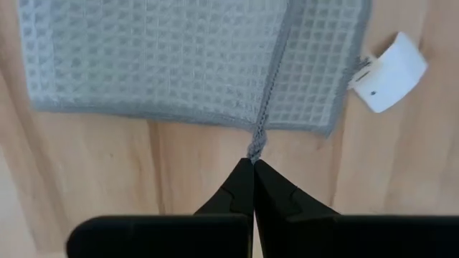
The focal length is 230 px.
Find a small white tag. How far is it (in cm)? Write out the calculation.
Position in the image: (391, 81)
Opposite edges: (367, 103), (417, 48)
Apparent size = sqrt((417 - 367)^2 + (103 - 48)^2) = 74 px
Actual size ≈ 4.8 cm
Depth = focal length * actual size / apparent size = 230 * 4.8 / 74 = 14.9 cm
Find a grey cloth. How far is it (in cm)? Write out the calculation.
Position in the image: (188, 61)
Opposite edges: (25, 67), (353, 67)
Apparent size = 353 - 25 = 328 px
Actual size ≈ 19.3 cm
Depth = focal length * actual size / apparent size = 230 * 19.3 / 328 = 13.5 cm
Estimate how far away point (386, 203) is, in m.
0.189
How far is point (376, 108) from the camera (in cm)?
16.3
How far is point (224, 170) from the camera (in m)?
0.167
